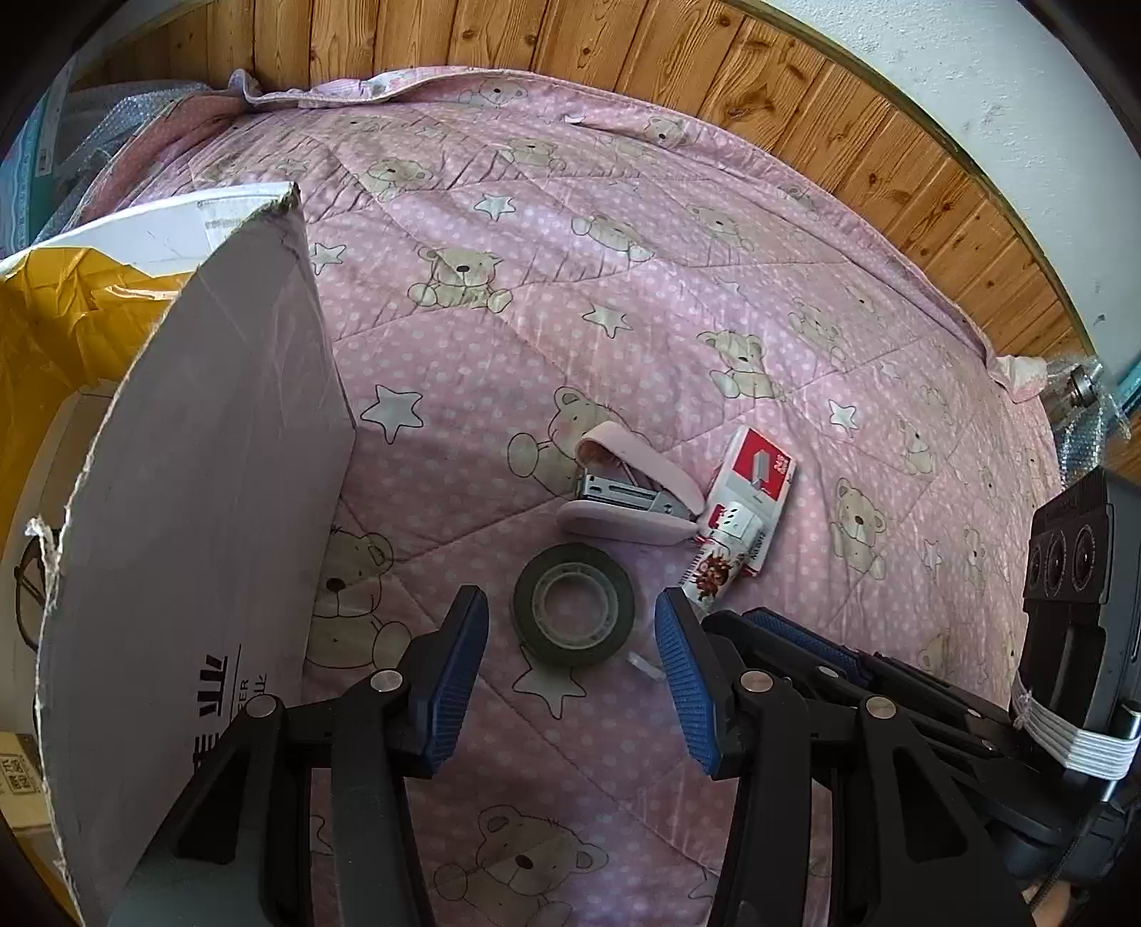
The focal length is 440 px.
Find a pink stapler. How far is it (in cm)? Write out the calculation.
Pixel: (651, 506)
Opposite edges: (621, 539), (649, 445)
Span in pixels = √((649 − 621)² + (539 − 445)²) = 98 px
Physical span ≈ 4.2 cm
Depth = focal length × physical span ÷ span in pixels = 440 × 4.2 ÷ 98 = 18.9 cm
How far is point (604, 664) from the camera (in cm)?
16.4
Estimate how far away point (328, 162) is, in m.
0.239
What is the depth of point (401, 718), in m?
0.070
